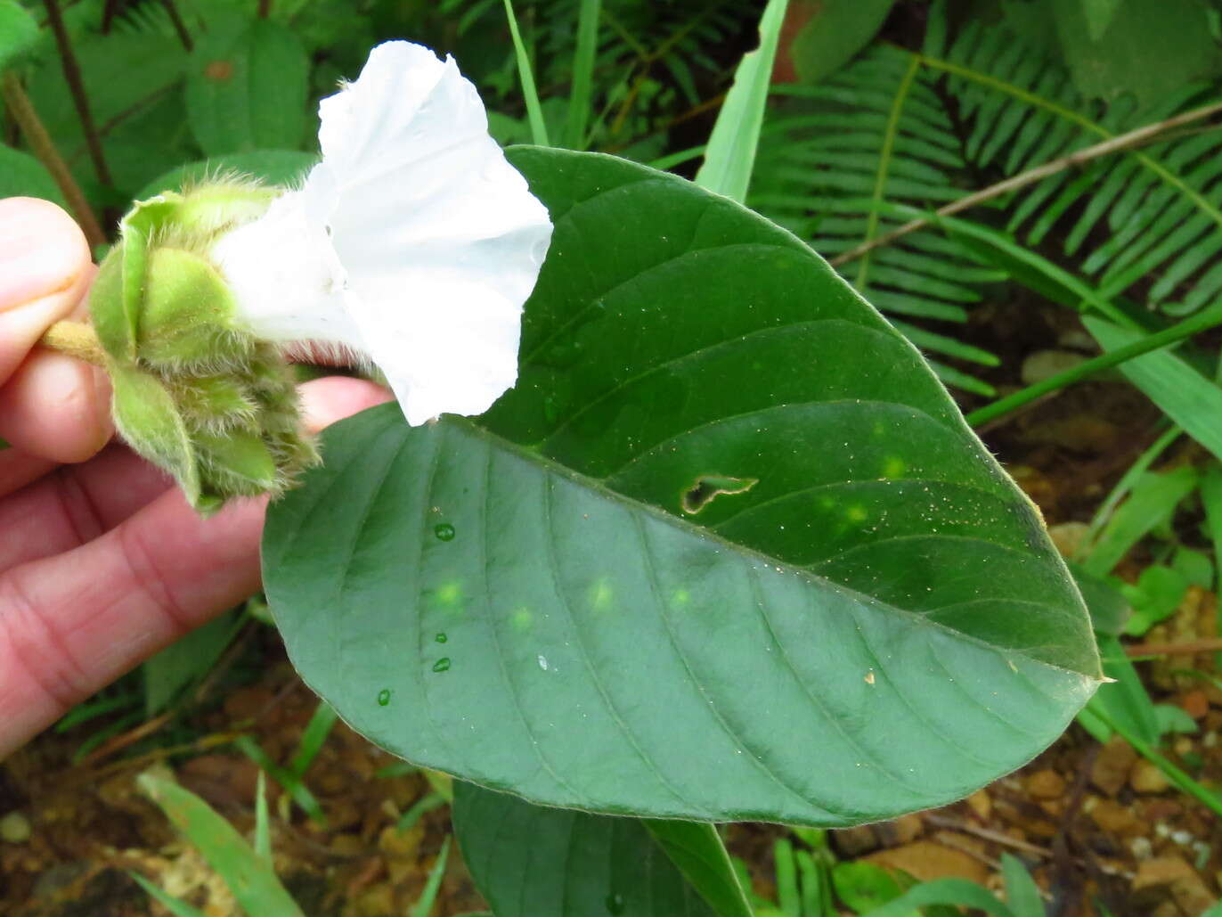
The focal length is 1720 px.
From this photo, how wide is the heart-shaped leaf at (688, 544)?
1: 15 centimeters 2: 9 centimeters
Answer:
2: 9 centimeters
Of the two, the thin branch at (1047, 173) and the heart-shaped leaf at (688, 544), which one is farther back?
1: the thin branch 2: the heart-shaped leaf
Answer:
1: the thin branch
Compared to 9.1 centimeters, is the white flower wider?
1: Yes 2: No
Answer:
2: No
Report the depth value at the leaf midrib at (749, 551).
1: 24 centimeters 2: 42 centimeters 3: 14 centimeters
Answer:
1: 24 centimeters
